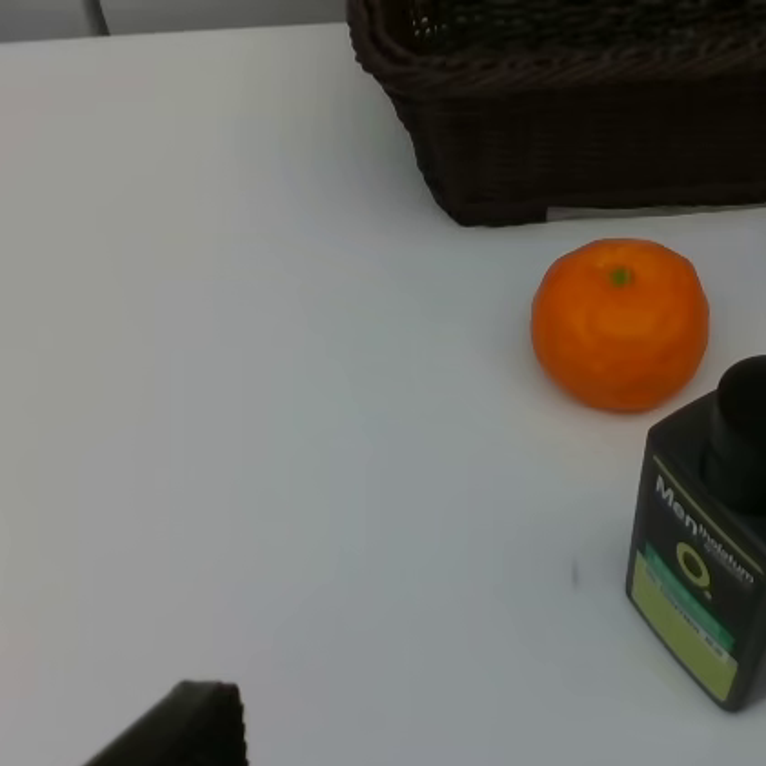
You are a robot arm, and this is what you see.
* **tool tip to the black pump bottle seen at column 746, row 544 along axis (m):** 0.177
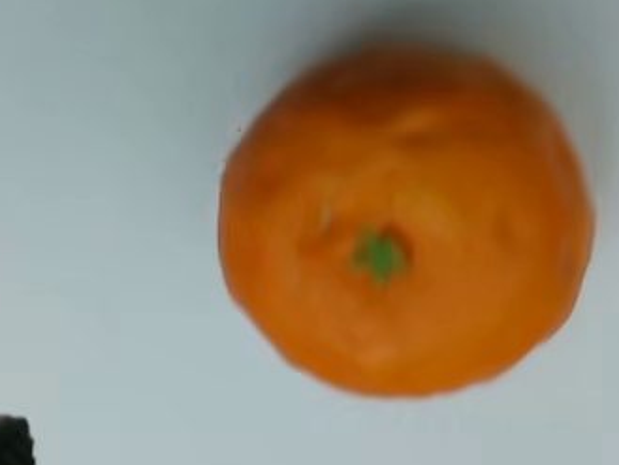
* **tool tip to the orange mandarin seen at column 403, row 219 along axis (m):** 0.081
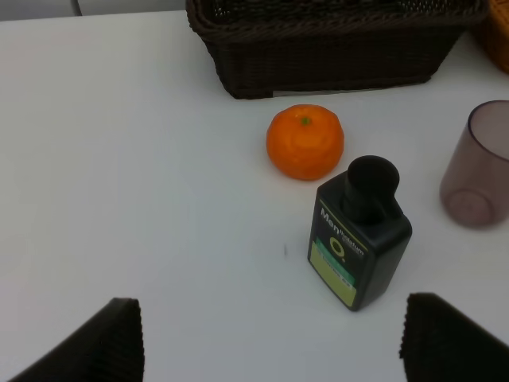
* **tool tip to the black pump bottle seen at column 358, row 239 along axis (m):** 0.179
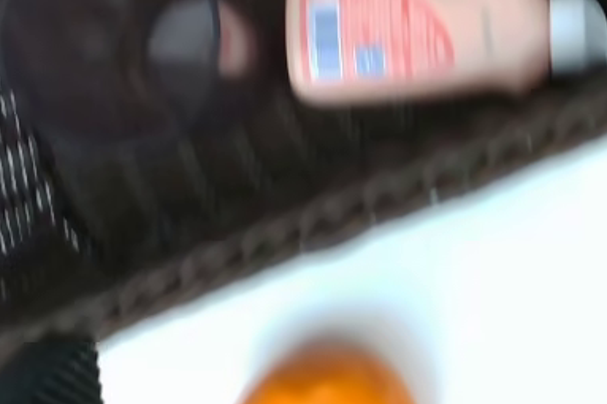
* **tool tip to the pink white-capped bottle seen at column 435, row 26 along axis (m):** 0.223
